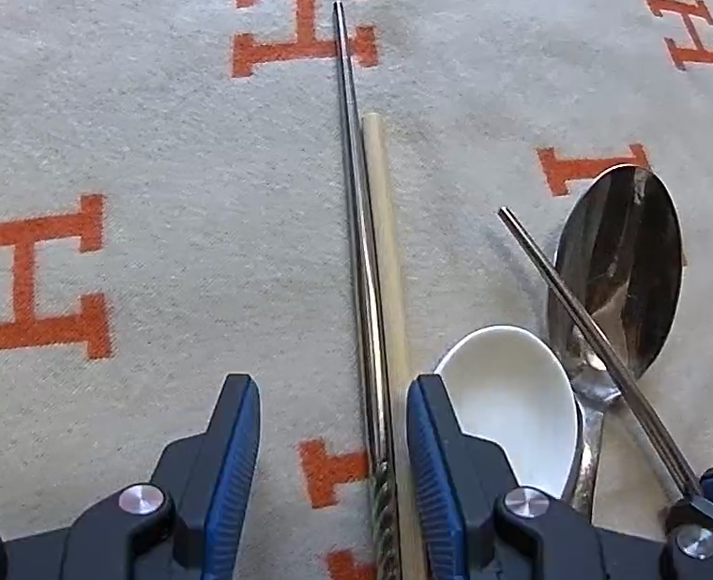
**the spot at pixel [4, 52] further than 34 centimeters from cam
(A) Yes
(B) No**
B

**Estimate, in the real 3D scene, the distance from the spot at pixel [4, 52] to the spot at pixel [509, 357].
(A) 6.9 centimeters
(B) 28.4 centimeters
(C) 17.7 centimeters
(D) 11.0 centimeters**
C

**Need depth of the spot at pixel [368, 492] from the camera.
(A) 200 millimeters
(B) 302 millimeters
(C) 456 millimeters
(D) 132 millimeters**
D

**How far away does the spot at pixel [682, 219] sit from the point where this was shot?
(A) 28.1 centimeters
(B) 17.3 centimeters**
B

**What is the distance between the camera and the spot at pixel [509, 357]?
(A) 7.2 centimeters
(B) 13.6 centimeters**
B

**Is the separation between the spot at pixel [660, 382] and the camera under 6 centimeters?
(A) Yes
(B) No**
B

